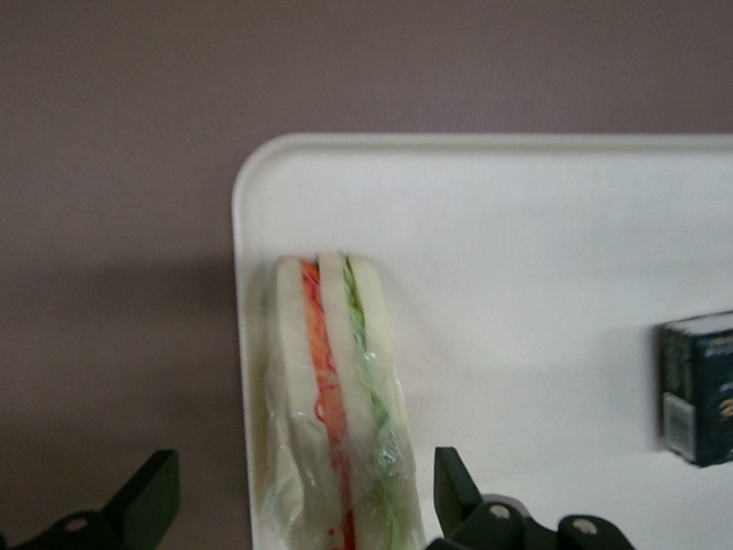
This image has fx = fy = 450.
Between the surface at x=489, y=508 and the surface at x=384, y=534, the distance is 74 mm.
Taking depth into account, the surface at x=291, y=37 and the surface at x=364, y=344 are 153 mm apart.
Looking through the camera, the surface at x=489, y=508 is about 108 mm away.
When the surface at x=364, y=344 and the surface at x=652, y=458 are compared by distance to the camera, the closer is the surface at x=364, y=344.
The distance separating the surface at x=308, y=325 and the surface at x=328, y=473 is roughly 61 mm.
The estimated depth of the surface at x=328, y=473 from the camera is 166 mm.
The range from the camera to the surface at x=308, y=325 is 195 mm.
